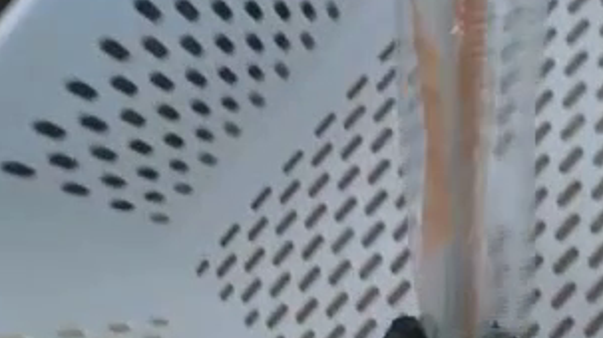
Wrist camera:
Range to point x=355, y=40 (inches)? A rough figure will do. 7
What's the range from the camera to point x=249, y=199 (inches)? A rough figure will do. 7
distance camera point x=309, y=40
Use inches. A rough figure will do. 7
Estimate the camera's range to point x=4, y=283. Use inches. A rough figure will do. 6
